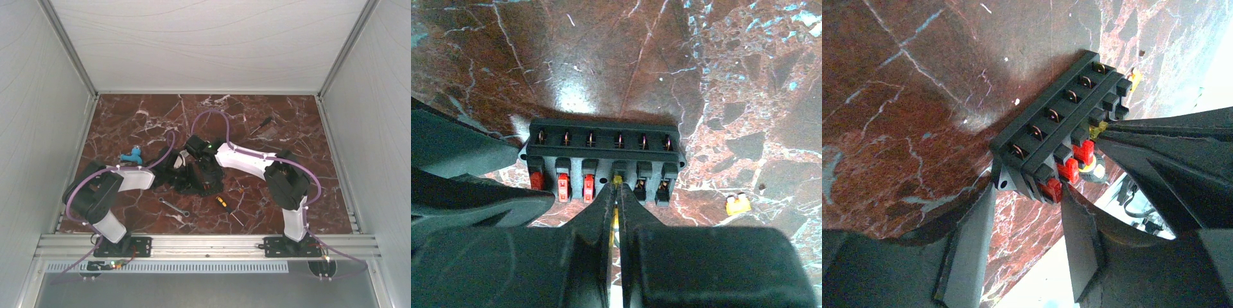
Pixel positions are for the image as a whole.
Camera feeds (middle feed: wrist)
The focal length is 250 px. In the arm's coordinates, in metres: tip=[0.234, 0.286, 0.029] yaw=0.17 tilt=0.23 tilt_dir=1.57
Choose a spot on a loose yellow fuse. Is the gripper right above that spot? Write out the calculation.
Loose yellow fuse: at (738, 205)
Spot straight below the gripper: (608, 153)
Error right in the image ~ 0.105 m
Error up in the image ~ -0.054 m
Image right, in the arm's axes = (cos(yaw), sin(yaw)) = (cos(0.17), sin(0.17)) = (0.986, 0.169)
Image up, in the arm's axes = (-sin(yaw), cos(yaw)) = (-0.169, 0.986)
Move = error right * image right + error up * image up = 0.105 * (0.986, 0.169) + (-0.054) * (-0.169, 0.986) = (0.113, -0.035) m
Goal = tip + move = (0.234, 0.286) + (0.113, -0.035) = (0.347, 0.251) m
Length of the move = sqrt(0.113**2 + (-0.035)**2) = 0.118 m
Lined up (within 0.02 m)? 0.118 >= 0.02, so no
